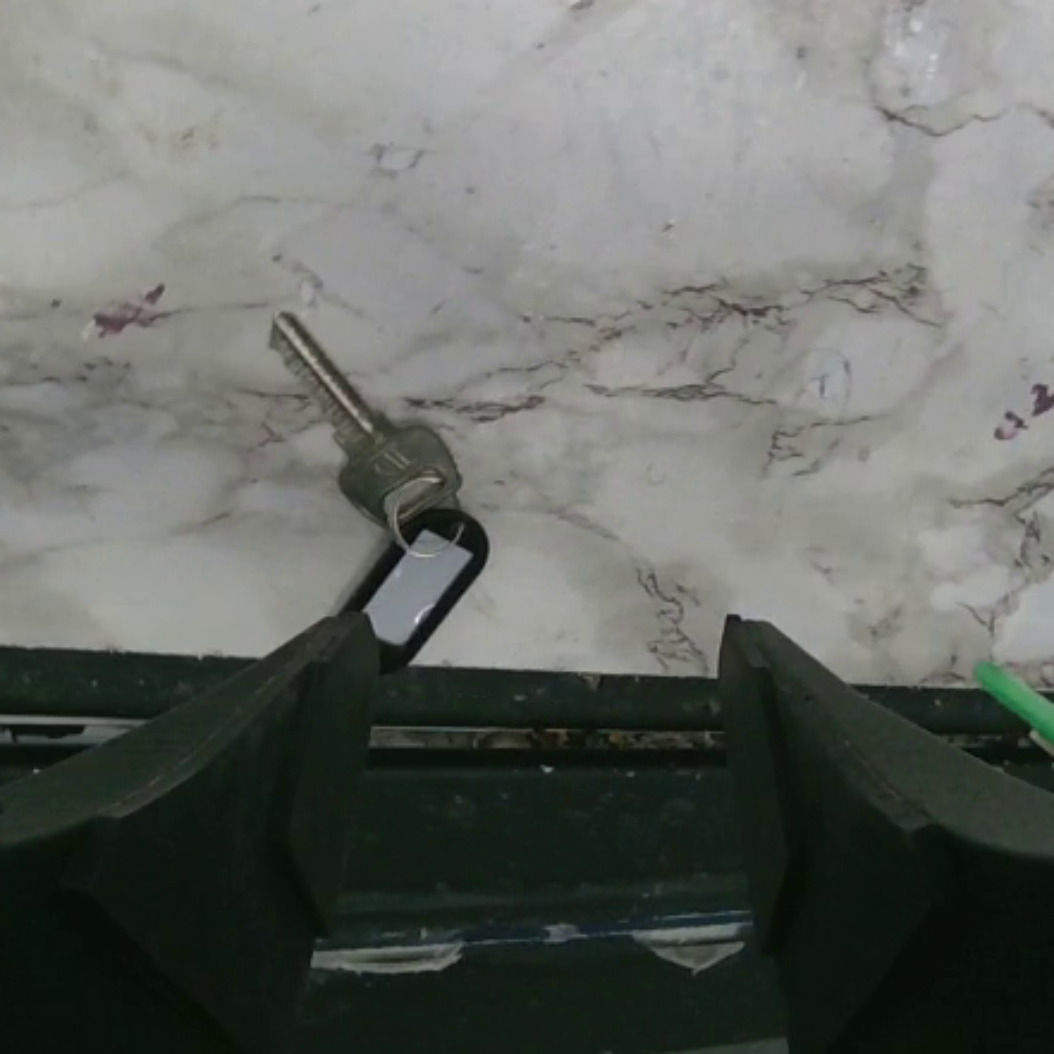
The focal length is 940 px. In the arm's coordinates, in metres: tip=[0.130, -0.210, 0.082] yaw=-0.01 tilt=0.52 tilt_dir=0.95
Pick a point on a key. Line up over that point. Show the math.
Key: pixel (397, 472)
Where the gripper would land: (460, 475)
Error right in the picture ≈ -0.013 m
Error up in the picture ≈ 0.003 m
Picture right, in the arm's axes = (cos(yaw), sin(yaw)) = (cos(-0.01), sin(-0.01)) = (1.000, -0.010)
Picture up, in the arm's axes = (-sin(yaw), cos(yaw)) = (0.010, 1.000)
Move = error right × picture right + error up × picture up = -0.013 × (1.000, -0.010) + 0.003 × (0.010, 1.000) = (-0.013, 0.003) m
Goal = tip + move = (0.130, -0.210) + (-0.013, 0.003) = (0.117, -0.207) m
Length of the move = √((-0.013)² + 0.003²) = 0.013 m
Lined up before moving (within 0.02 m)? 0.013 < 0.02, so yes
